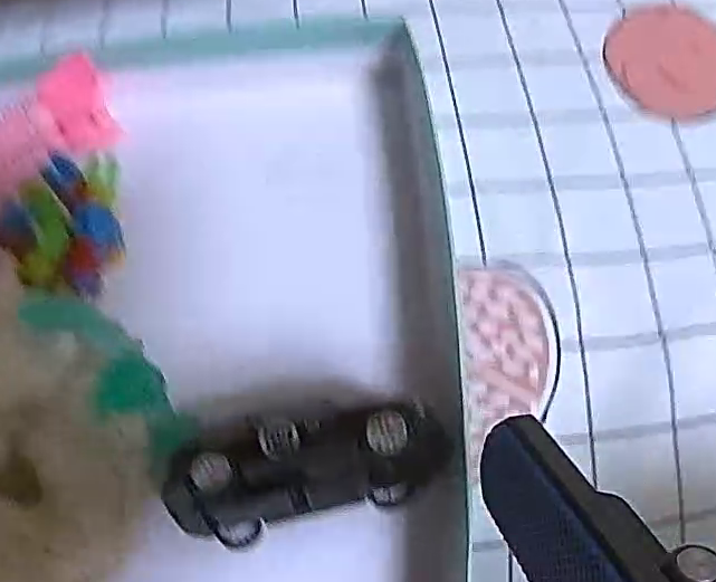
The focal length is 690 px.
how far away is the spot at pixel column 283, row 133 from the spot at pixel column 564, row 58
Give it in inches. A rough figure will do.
5 inches.
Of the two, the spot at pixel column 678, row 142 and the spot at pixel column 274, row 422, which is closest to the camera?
The spot at pixel column 274, row 422.
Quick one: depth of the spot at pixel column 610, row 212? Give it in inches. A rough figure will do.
9 inches.
